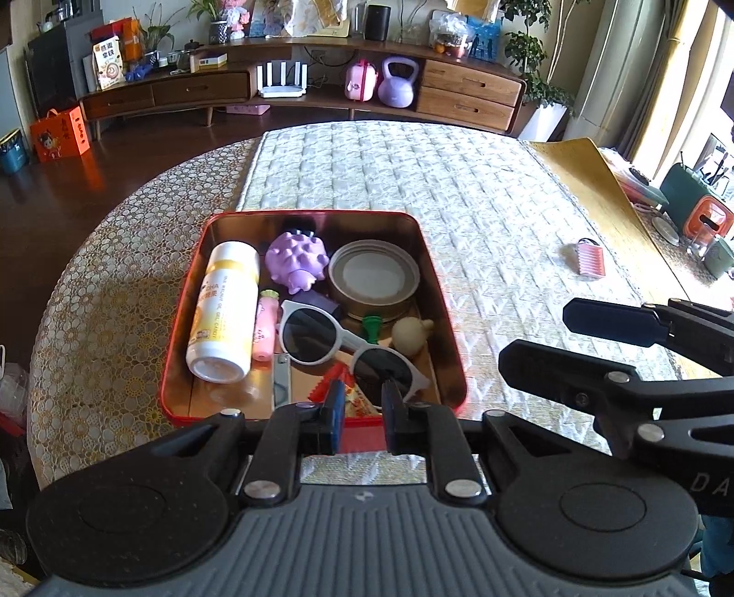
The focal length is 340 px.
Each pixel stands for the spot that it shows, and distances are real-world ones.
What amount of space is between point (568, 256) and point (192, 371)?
0.43 meters

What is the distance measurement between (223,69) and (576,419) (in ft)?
6.16

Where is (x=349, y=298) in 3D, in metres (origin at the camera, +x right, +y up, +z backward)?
(-0.010, 0.006, -0.264)

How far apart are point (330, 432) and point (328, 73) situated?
6.571 ft

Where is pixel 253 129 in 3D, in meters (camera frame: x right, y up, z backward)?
(-0.567, 0.908, -1.540)

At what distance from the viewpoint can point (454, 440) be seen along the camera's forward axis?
0.267ft

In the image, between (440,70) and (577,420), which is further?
(440,70)

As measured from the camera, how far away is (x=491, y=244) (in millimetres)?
379

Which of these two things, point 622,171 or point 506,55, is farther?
point 506,55

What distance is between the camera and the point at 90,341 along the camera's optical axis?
0.25 metres

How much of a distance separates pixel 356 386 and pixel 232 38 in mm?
1958

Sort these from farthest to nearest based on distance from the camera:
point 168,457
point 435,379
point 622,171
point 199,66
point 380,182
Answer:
point 199,66 → point 622,171 → point 380,182 → point 435,379 → point 168,457

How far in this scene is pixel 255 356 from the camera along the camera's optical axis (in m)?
0.24

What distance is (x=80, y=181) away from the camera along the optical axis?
122.9 centimetres

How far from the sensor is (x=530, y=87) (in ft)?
4.27

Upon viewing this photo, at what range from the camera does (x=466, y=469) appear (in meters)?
0.07

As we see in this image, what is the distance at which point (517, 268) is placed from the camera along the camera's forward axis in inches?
14.04

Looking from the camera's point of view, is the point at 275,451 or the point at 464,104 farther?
the point at 464,104

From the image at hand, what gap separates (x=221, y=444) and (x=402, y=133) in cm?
58.5

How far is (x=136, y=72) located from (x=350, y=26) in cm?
121.8

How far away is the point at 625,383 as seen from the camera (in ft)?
0.25

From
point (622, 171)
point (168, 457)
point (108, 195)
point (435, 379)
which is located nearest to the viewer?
point (168, 457)

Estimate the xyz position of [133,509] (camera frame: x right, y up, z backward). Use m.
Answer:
(-0.043, -0.038, -0.046)
